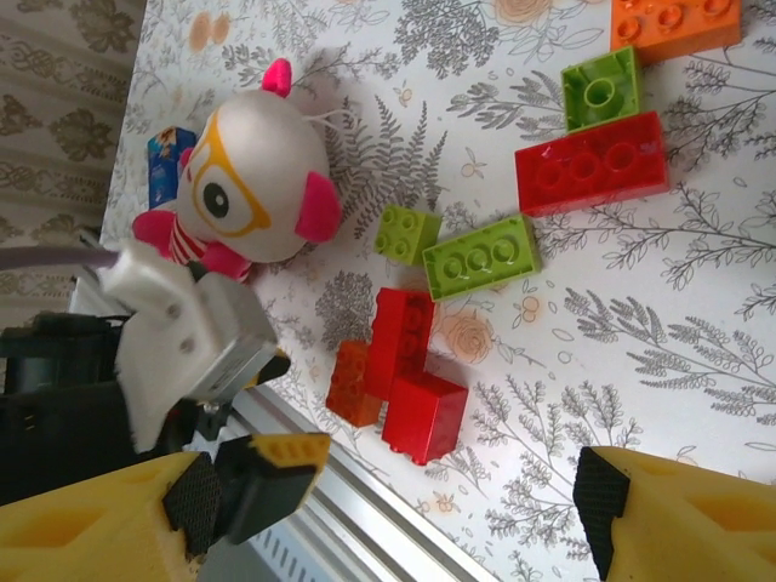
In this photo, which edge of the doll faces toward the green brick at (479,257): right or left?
Right
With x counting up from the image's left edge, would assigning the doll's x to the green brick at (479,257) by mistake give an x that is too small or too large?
Too small
